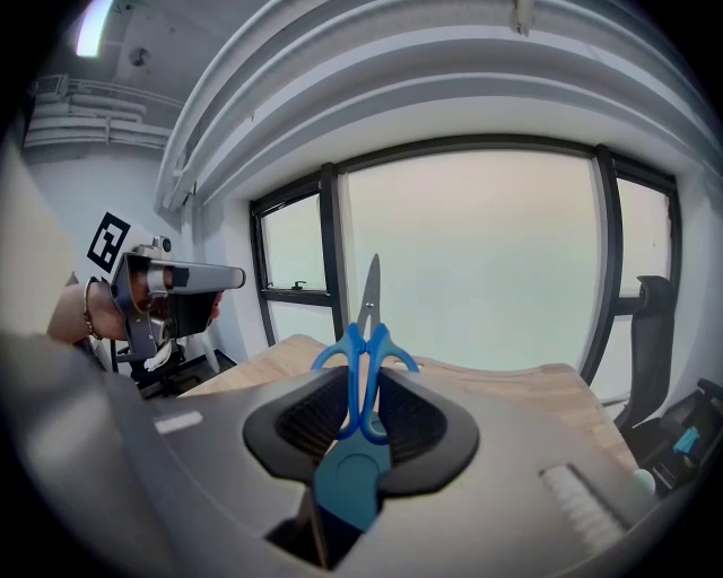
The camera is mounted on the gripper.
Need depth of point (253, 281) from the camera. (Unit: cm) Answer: 146.6cm
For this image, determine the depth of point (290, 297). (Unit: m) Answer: 1.354m
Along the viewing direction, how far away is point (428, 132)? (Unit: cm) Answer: 65.8cm
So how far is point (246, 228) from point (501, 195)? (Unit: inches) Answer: 75.7in
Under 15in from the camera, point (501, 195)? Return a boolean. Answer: False
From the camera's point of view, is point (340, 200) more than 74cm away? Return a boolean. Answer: True
